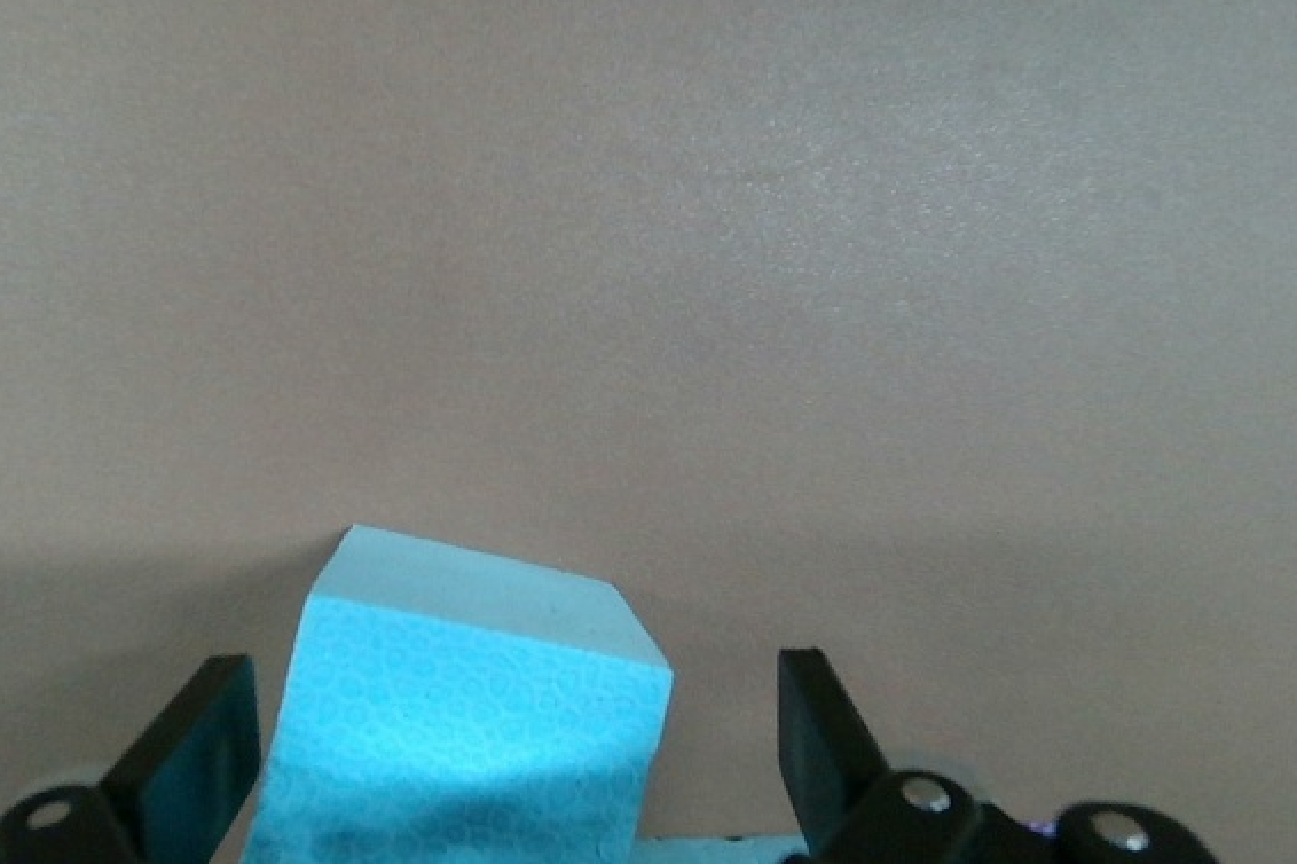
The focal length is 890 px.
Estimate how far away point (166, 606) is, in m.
0.190
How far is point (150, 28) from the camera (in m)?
0.192
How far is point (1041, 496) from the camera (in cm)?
21.4
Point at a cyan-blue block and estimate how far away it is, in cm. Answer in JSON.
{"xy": [475, 704], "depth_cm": 13.5}
